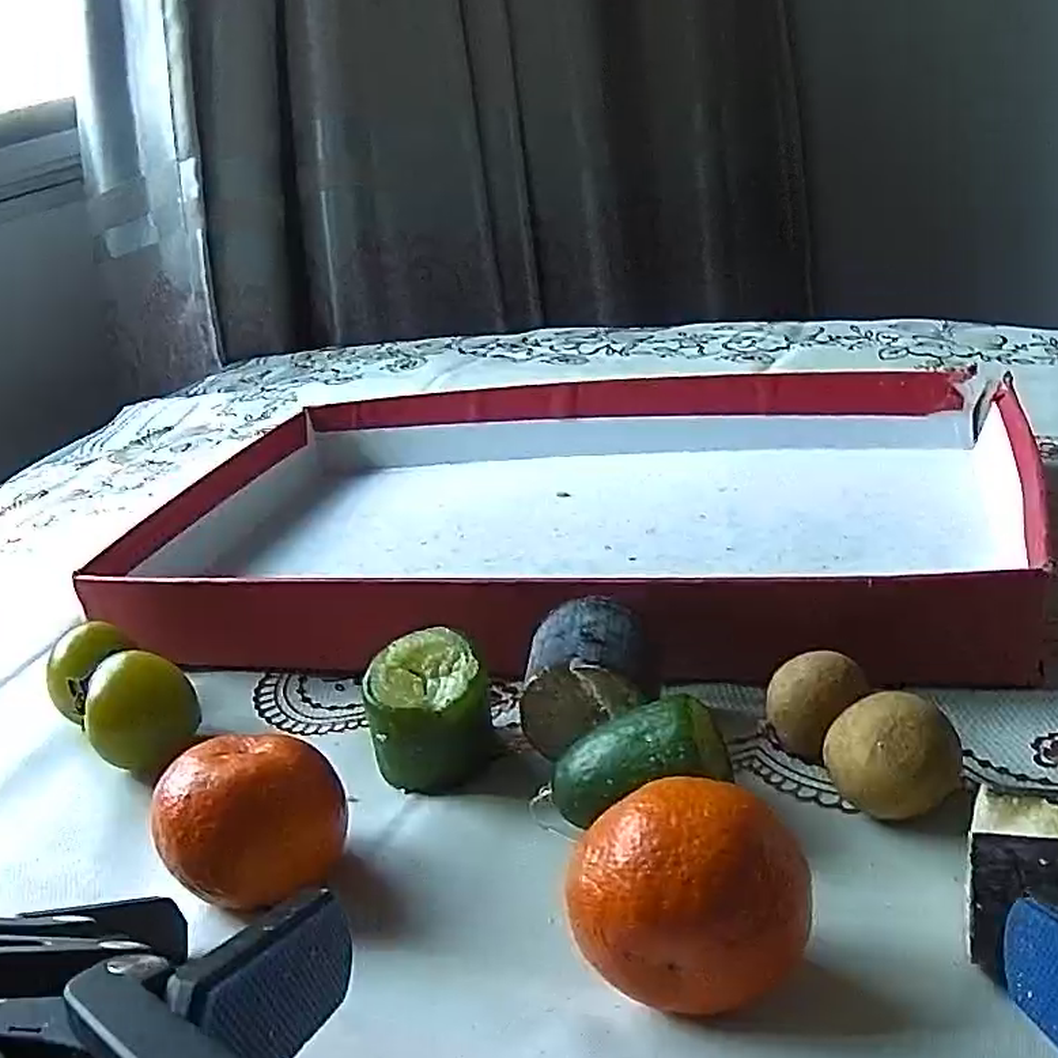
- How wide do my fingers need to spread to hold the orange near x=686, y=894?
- roughly 4.1 centimetres
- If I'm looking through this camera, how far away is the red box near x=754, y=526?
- roughly 36.6 centimetres
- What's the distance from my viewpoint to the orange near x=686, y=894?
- roughly 16.2 centimetres
